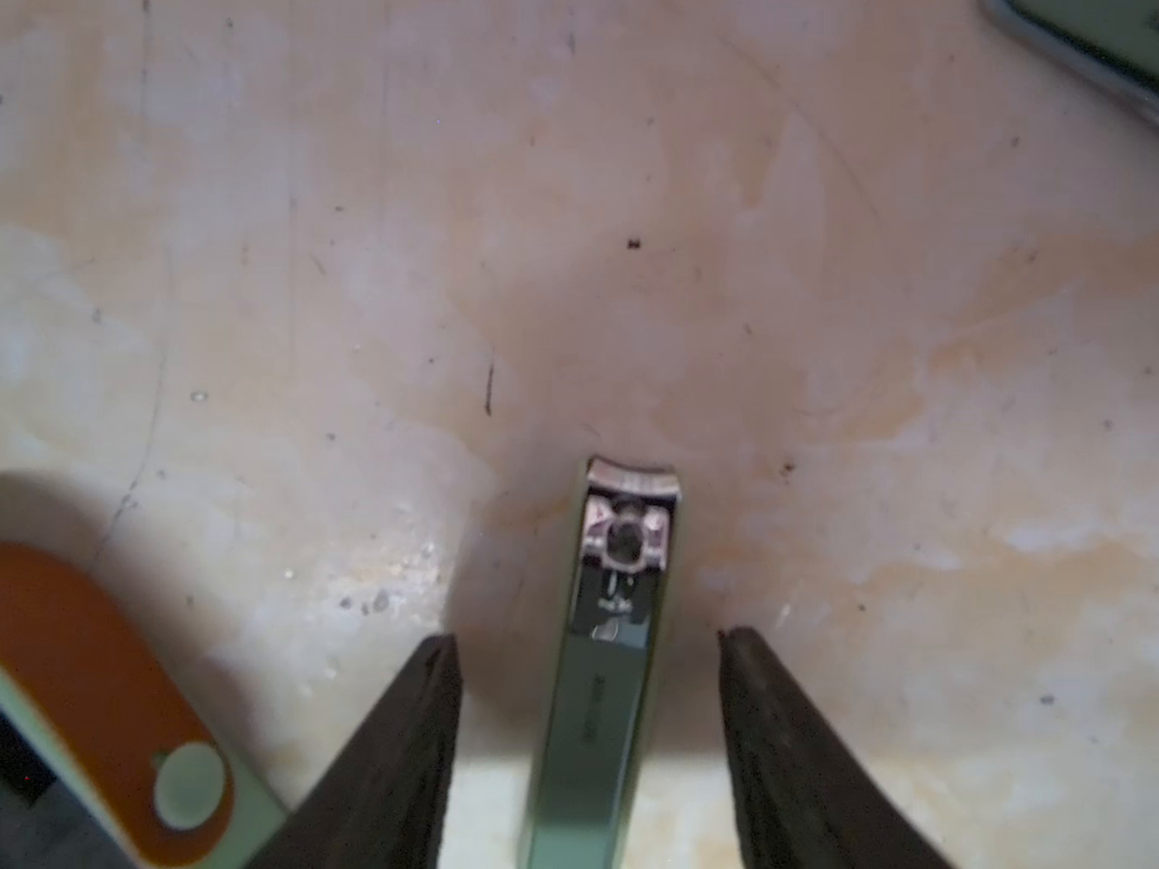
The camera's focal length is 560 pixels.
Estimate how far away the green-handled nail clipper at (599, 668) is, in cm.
10.0
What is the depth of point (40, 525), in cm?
10.1
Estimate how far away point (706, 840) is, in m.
0.108
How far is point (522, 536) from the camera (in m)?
0.101
